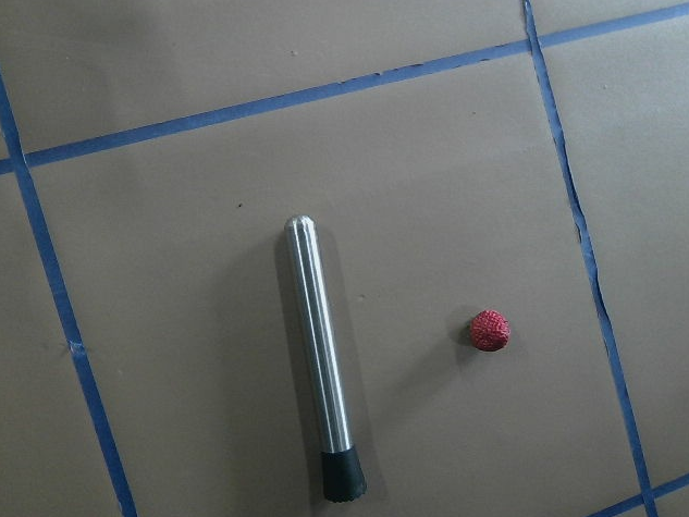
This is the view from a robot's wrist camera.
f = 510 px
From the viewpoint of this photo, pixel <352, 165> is 0.39 meters away.
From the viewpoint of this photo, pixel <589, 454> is 0.42 meters away.
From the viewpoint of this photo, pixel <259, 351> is 0.38 meters away.
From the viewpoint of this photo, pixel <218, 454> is 0.37 meters away.
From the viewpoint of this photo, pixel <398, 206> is 0.40 meters away.
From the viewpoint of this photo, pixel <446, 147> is 0.40 meters away.
